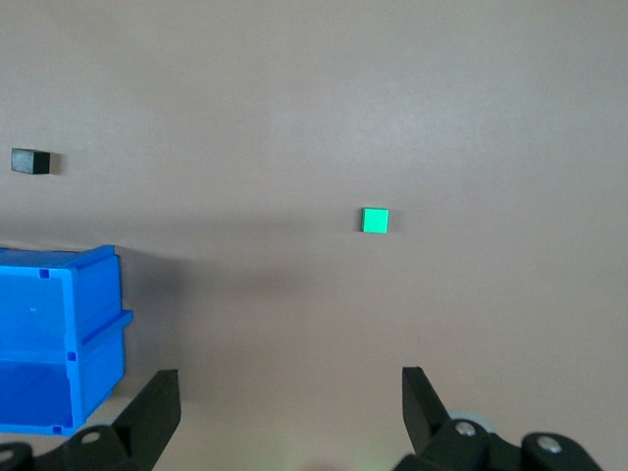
**The green cube located at (374, 219): how wide?
A. 2.6 inches
B. 1.5 inches**
B.

**What distance is the black cube located at (32, 161) from the camera at?
A. 44.4 inches
B. 12.2 inches
C. 84.5 inches
D. 23.3 inches**
D.

**Give an estimate of the distance between the black cube located at (32, 161) and the green cube located at (374, 219).
A. 21.4 inches
B. 13.2 inches**
A.

**At what distance from the camera does the green cube located at (374, 219) appear?
A. 22.9 inches
B. 11.5 inches**
A.

